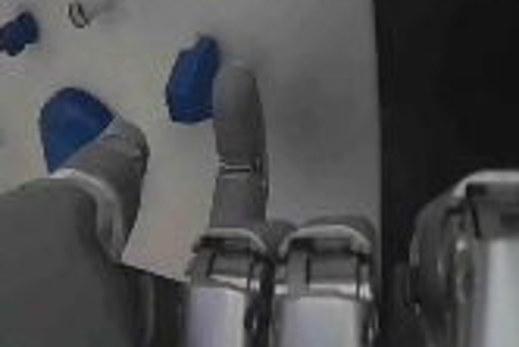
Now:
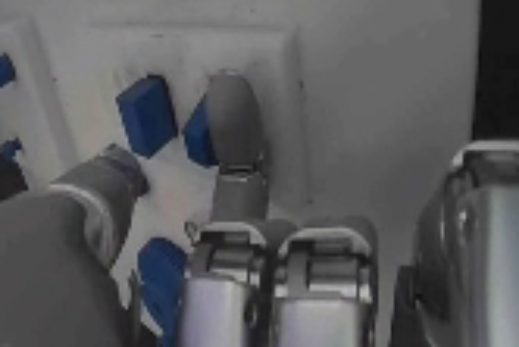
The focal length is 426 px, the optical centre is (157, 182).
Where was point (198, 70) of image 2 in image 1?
out of view
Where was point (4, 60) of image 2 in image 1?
out of view
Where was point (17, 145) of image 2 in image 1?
out of view
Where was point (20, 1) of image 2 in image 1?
out of view
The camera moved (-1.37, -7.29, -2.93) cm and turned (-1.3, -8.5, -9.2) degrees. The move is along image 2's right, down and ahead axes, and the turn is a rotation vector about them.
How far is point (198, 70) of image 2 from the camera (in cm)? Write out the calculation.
Same point in image 1: out of view, so can't triangulate
Depth by eye ≈ 14.5 cm
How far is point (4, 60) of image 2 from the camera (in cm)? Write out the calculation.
Same point in image 1: out of view, so can't triangulate
Depth by eye ≈ 26.6 cm
